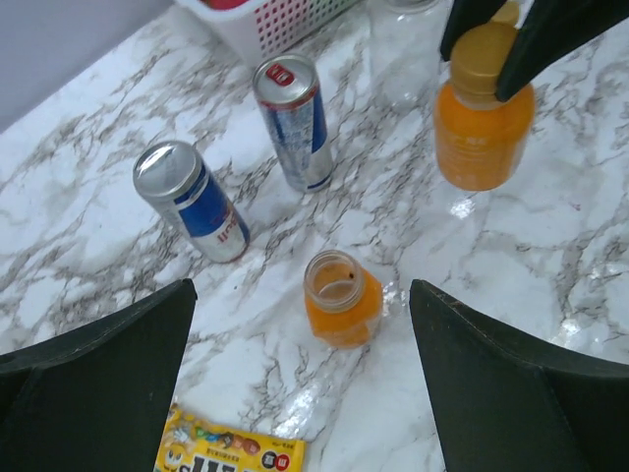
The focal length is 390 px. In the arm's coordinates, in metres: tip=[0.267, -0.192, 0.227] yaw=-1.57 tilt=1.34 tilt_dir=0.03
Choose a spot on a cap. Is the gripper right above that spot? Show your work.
Cap: pixel (482, 51)
Going straight down, the gripper lands at: (343, 368)
Offset right in the picture ≈ 0.096 m
Offset up in the picture ≈ 0.136 m
Picture right, in the arm's axes = (cos(yaw), sin(yaw)) = (cos(-1.57), sin(-1.57)) = (0.001, -1.000)
Picture up, in the arm's axes = (-sin(yaw), cos(yaw)) = (1.000, 0.001)
Move = offset right · picture right + offset up · picture up = 0.096 · (0.001, -1.000) + 0.136 · (1.000, 0.001) = (0.136, -0.096) m
Target = tip + move = (0.267, -0.192) + (0.136, -0.096) = (0.403, -0.288) m
Length of the move = √(0.136² + (-0.096)²) = 0.166 m
Lined up (within 0.02 m)? 0.166 ≥ 0.02, so no
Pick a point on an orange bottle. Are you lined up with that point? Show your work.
Orange bottle: pixel (344, 294)
Going straight down, the gripper lands at: (343, 368)
Offset right in the picture ≈ 0.010 m
Offset up in the picture ≈ 0.031 m
Picture right, in the arm's axes = (cos(yaw), sin(yaw)) = (cos(-1.57), sin(-1.57)) = (0.001, -1.000)
Picture up, in the arm's axes = (-sin(yaw), cos(yaw)) = (1.000, 0.001)
Move = offset right · picture right + offset up · picture up = 0.010 · (0.001, -1.000) + 0.031 · (1.000, 0.001) = (0.031, -0.010) m
Target = tip + move = (0.267, -0.192) + (0.031, -0.010) = (0.298, -0.202) m
Length of the move = √(0.031² + (-0.010)²) = 0.033 m
Lined up (within 0.02 m)? 0.033 ≥ 0.02, so no
